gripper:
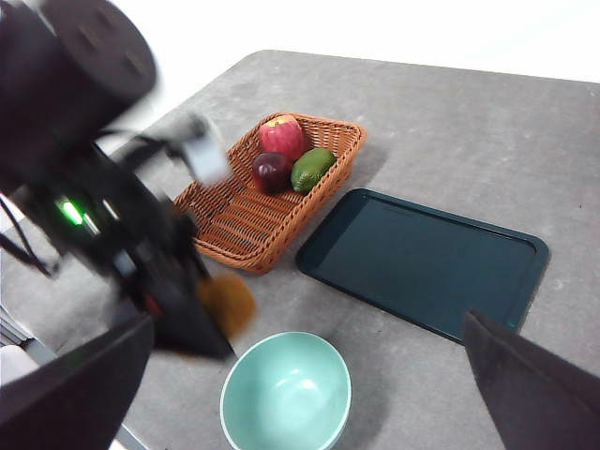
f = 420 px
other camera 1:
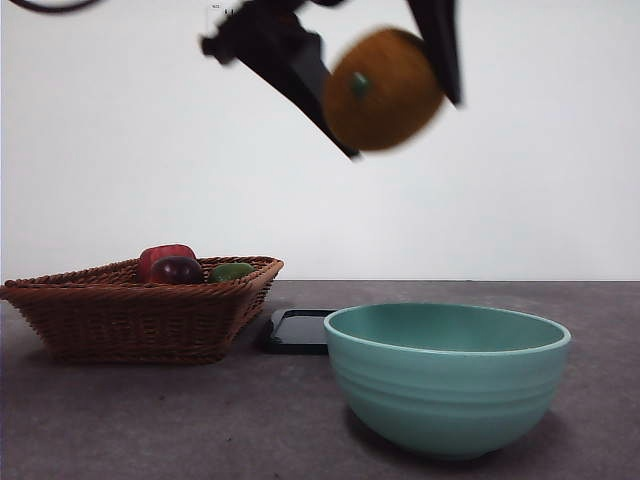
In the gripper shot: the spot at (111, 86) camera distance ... 19.7 centimetres
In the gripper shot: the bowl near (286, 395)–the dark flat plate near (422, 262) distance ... 21.7 centimetres
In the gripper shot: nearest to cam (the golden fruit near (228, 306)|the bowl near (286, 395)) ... the golden fruit
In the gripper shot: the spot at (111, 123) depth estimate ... 21.2 centimetres
